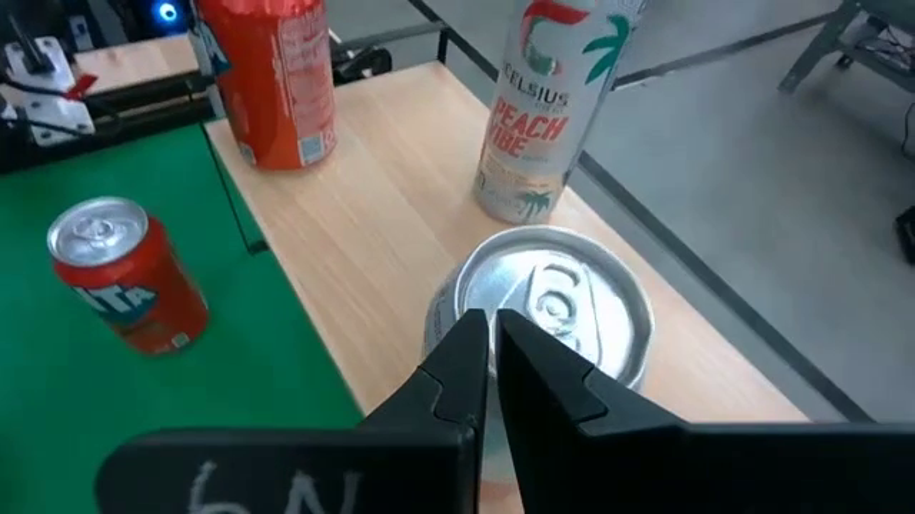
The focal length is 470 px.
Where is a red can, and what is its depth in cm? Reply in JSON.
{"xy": [272, 79], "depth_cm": 24.4}
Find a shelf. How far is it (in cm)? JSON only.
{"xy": [386, 214], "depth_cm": 29.5}
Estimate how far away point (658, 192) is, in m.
1.822
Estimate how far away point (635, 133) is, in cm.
202.0
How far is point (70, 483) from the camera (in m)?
0.312
